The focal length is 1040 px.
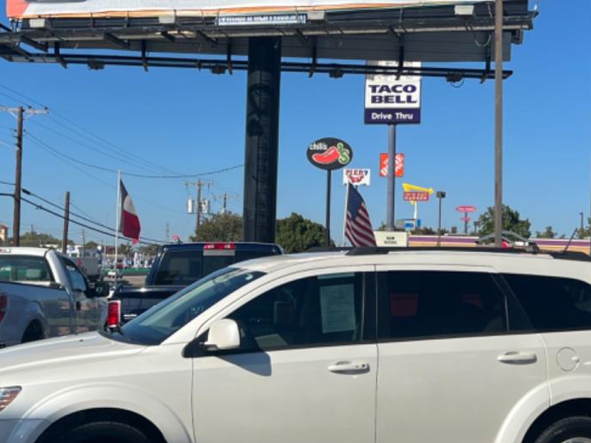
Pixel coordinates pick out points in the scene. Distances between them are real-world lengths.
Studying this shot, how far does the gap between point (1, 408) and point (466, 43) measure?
20.7 m

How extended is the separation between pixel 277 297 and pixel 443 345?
1100mm

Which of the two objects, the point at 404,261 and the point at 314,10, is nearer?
the point at 404,261

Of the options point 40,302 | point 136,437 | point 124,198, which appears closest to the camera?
point 136,437

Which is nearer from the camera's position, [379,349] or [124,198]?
[379,349]

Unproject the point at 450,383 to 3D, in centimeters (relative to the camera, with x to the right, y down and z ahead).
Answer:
(97, 102, 662)

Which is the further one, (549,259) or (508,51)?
(508,51)

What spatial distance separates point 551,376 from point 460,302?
74cm

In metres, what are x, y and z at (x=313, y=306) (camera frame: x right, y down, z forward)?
(0.11, 0.54, 6.69)

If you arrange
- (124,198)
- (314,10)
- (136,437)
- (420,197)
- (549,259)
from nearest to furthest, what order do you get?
1. (136,437)
2. (549,259)
3. (314,10)
4. (124,198)
5. (420,197)

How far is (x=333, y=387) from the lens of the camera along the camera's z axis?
21.2ft

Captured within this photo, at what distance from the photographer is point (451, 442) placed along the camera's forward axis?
665 cm

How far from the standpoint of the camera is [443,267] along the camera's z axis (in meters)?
6.97

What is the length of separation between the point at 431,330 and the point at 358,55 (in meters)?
20.5

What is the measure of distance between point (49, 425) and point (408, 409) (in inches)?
86.5

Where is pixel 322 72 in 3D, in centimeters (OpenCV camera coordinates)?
(70, -387, 2709)

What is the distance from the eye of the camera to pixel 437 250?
7229mm

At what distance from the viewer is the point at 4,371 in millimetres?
6296

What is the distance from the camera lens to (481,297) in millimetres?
6961

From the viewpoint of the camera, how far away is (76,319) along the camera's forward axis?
1419 cm

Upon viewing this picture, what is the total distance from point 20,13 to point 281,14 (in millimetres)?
6619

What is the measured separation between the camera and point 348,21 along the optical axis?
2400 cm

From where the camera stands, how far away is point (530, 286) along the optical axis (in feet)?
23.2
